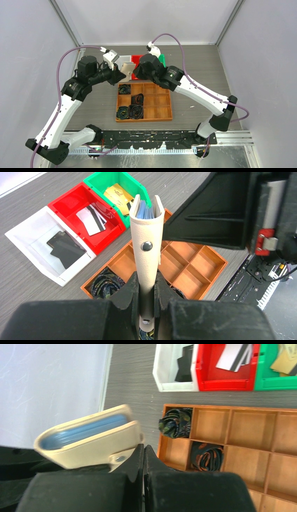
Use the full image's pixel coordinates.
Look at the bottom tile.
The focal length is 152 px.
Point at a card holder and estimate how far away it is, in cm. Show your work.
Position in the image: (91, 438)
Edge pixels: (48, 459), (141, 430)
Size in pixels = √((141 - 48)² + (459 - 430)²) = 97 px
True size ≈ 7.5 cm
Distance from the camera = focal length × true size / size in pixels = 152 × 7.5 / 97 = 11.8 cm
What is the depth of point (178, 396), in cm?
46.1
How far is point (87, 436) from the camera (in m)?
0.117
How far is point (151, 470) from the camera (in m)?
0.083
